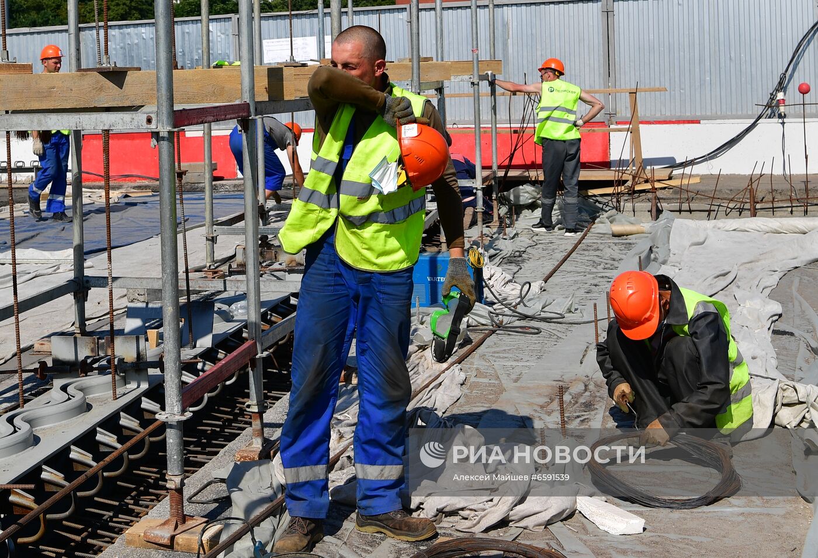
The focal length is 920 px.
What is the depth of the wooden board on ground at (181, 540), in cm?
370.5
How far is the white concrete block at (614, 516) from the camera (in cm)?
367.8
